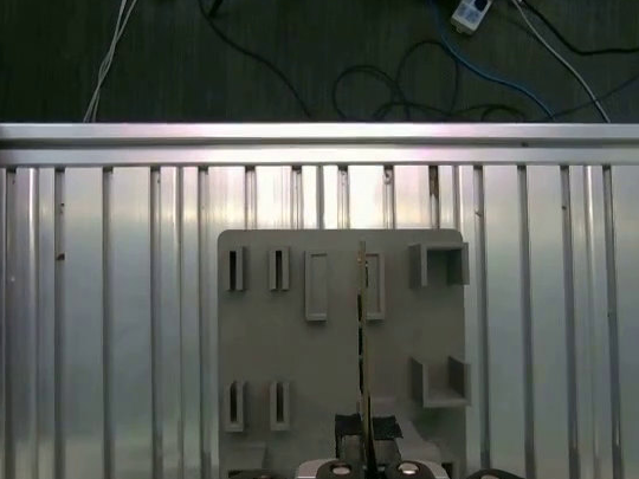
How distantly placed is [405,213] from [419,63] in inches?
40.04

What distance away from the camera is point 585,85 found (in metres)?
1.30

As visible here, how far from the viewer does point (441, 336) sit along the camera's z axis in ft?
1.29

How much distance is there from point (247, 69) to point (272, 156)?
3.158ft

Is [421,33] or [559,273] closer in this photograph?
[559,273]

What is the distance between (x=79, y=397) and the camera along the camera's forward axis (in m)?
0.39

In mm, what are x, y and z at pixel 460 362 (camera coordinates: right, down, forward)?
(111, 97, 362)

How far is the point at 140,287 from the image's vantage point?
1.304ft

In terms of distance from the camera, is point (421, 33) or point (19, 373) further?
point (421, 33)

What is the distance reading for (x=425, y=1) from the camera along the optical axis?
130.5 centimetres

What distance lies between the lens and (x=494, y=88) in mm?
1293

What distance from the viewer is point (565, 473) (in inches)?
15.39

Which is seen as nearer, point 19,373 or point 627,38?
point 19,373

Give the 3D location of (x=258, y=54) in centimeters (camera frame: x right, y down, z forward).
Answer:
(-16.3, -49.5, 128.1)

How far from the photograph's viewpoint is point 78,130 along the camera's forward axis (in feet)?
1.32

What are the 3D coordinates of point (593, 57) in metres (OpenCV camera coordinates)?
(0.778, -0.517, 1.313)

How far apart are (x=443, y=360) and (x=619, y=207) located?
0.698 ft

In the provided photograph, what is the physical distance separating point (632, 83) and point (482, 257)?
1.26 meters

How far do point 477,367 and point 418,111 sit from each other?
39.53 inches

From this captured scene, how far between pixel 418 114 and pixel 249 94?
45.9 cm

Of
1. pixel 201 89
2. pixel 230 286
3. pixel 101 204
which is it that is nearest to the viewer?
pixel 230 286

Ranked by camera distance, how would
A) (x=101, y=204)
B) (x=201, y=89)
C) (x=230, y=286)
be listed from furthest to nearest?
(x=201, y=89), (x=101, y=204), (x=230, y=286)

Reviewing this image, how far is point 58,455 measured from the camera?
0.39 m
